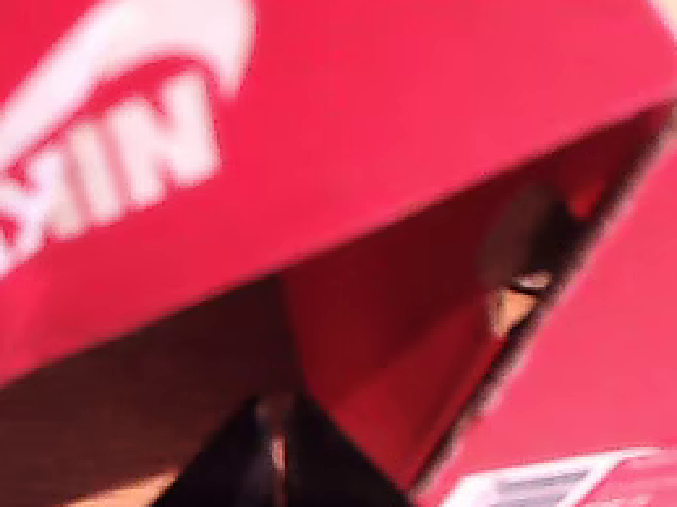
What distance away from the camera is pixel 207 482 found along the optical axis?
0.355 ft

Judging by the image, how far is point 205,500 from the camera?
0.10 metres

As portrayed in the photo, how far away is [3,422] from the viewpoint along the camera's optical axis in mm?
173

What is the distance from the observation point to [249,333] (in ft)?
0.62

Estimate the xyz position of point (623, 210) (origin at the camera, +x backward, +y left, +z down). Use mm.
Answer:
(-80, -19, -3)

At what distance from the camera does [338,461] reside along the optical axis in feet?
0.37

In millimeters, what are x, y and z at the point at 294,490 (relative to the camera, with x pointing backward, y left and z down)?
(-113, 4, 22)

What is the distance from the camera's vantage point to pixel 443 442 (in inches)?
4.71

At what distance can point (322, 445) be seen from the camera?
117 millimetres

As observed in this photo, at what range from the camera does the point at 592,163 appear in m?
0.08

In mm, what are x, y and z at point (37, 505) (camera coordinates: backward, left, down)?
(-168, 43, 36)

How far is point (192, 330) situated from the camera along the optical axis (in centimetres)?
18.8
